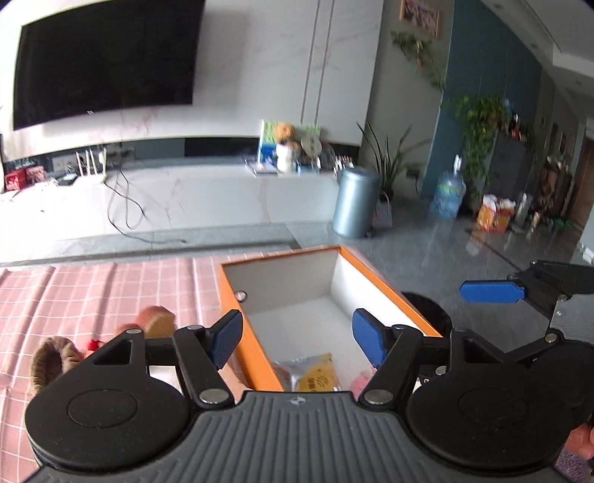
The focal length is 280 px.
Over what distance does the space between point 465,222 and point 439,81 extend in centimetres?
130.1

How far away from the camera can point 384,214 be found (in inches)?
70.84

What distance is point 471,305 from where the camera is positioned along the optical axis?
120.2cm

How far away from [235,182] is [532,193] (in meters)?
3.832

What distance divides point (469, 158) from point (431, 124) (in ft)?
1.791

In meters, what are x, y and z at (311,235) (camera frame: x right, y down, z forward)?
(0.083, -0.036, 1.638)

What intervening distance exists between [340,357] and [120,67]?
63.45 inches

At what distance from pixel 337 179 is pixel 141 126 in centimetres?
122.0

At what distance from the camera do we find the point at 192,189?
1403 millimetres

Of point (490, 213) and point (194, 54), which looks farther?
point (490, 213)

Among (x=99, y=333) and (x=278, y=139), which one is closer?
(x=99, y=333)

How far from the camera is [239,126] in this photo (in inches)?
61.84

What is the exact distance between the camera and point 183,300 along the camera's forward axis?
0.459 metres

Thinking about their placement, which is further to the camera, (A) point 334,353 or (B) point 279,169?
(B) point 279,169

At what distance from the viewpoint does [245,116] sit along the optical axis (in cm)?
155.2

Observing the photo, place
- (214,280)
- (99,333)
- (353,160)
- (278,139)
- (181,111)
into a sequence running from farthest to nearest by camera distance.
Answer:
(353,160)
(278,139)
(181,111)
(214,280)
(99,333)

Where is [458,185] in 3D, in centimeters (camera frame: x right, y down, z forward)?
(142.0, -50.3, 213.2)

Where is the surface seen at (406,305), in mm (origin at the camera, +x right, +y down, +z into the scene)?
(150, 86, 355)

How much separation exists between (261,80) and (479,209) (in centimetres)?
227.5

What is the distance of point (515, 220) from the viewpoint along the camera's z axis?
264.0cm

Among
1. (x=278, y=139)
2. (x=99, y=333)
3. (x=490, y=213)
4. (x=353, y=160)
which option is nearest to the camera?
(x=99, y=333)

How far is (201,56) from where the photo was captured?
1.267m

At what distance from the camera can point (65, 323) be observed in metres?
0.345
